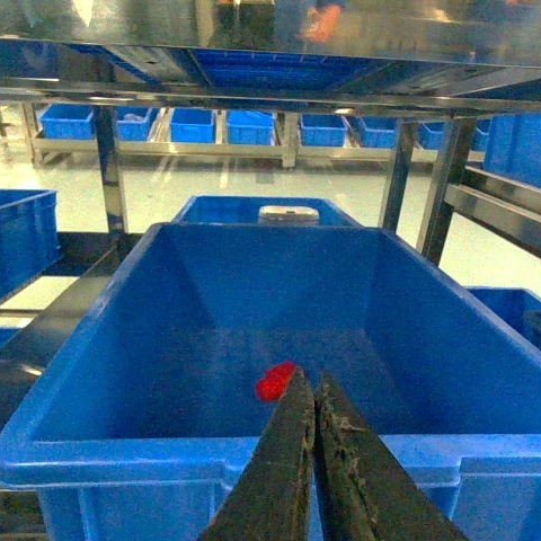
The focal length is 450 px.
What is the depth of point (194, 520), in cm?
24.1
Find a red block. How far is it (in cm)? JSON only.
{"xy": [276, 380], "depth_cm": 54.1}
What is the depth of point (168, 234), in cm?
66.3
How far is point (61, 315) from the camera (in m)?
0.739
